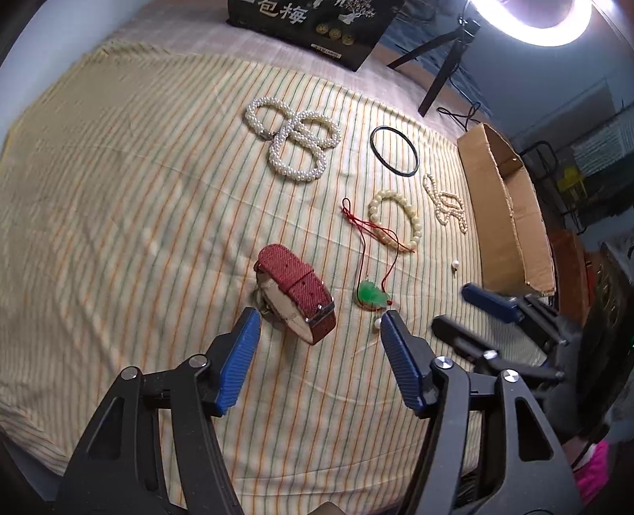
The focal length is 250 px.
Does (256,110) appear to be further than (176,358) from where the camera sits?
Yes

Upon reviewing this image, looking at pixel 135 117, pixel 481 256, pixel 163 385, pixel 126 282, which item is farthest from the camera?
pixel 481 256

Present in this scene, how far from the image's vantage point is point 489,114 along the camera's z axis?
570mm

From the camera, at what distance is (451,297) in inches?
9.21

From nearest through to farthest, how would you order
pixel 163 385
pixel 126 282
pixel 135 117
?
pixel 163 385, pixel 126 282, pixel 135 117

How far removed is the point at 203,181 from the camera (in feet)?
0.55

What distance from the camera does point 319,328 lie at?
13.4cm

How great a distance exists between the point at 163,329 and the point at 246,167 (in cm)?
13.8

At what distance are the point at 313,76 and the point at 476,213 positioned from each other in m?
0.28

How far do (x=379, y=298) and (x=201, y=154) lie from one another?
0.616ft

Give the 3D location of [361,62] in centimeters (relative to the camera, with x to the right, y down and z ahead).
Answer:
(6.5, -28.6, 27.7)

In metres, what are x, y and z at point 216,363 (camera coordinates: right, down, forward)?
(-0.037, 0.039, 0.080)

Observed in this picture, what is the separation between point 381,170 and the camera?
24.1 centimetres

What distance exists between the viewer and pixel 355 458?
157 millimetres

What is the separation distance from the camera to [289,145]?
20.9 cm

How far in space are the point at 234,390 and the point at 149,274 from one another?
110 mm

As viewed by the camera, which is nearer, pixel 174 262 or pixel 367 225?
pixel 174 262

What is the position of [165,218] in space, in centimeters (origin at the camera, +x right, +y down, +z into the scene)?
(-10.9, -2.7, 15.2)

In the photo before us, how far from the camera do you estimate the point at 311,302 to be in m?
0.13

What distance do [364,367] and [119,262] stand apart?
20.0 cm

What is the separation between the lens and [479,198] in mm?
280

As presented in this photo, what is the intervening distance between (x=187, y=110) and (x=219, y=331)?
0.19 m

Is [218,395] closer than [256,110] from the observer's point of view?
Yes
